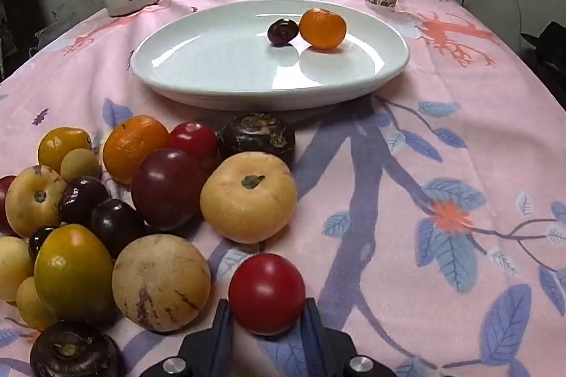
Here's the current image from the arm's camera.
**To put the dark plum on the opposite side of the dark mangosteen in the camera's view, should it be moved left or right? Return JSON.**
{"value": "left"}

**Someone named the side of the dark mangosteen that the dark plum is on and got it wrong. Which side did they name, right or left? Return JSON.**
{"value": "left"}

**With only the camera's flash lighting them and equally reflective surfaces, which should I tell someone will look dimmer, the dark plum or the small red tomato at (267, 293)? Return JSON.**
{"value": "the dark plum"}

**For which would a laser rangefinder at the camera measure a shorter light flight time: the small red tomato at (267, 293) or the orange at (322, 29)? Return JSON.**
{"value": "the small red tomato"}

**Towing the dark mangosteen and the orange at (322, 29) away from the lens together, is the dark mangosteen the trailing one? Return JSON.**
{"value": "yes"}

